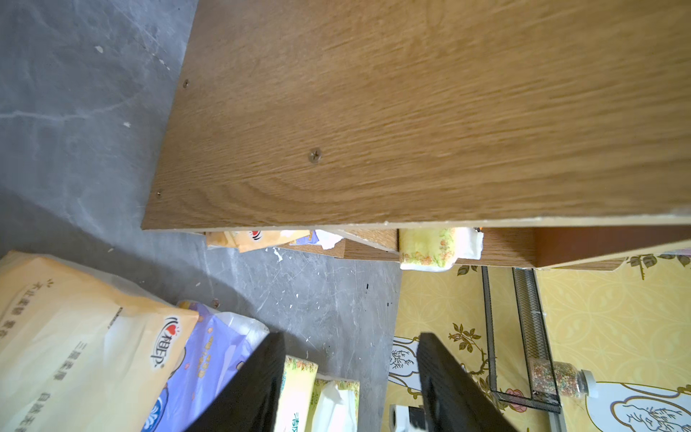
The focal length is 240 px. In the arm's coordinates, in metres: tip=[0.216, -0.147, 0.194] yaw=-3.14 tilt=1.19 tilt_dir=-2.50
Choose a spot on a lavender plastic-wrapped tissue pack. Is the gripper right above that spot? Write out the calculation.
Lavender plastic-wrapped tissue pack: pixel (226, 336)
Spot straight below the gripper: (155, 305)
Offset right in the image ≈ 0.055 m
Offset up in the image ≈ -0.036 m
Image right, in the arm's axes = (cos(yaw), sin(yaw)) = (cos(-3.14), sin(-3.14)) = (-1.000, -0.002)
Image up, in the arm's axes = (-sin(yaw), cos(yaw)) = (0.002, -1.000)
Move = offset right * image right + offset up * image up = 0.055 * (-1.000, -0.002) + (-0.036) * (0.002, -1.000) = (-0.055, 0.036) m
Target = tip + move = (0.216, -0.147) + (-0.055, 0.036) = (0.161, -0.111) m
Distance to move = sqrt((-0.055)^2 + 0.036^2) = 0.066 m
Lined up (within 0.02 m)? 0.066 >= 0.02, so no
